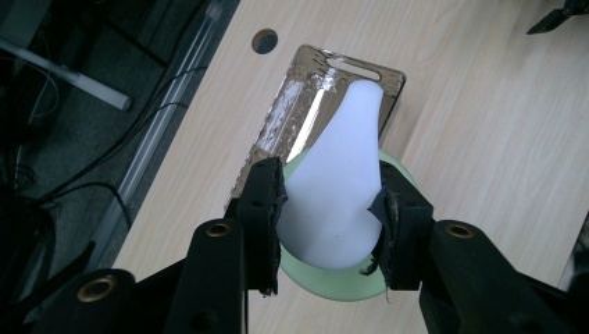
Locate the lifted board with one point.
I can't tell, because I don't see any lifted board.
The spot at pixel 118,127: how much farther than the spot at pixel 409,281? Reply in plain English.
1285 mm, approximately.
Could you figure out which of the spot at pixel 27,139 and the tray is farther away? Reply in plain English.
The spot at pixel 27,139 is the farther one.
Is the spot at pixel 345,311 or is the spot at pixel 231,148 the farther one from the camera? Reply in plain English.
Farther: the spot at pixel 231,148
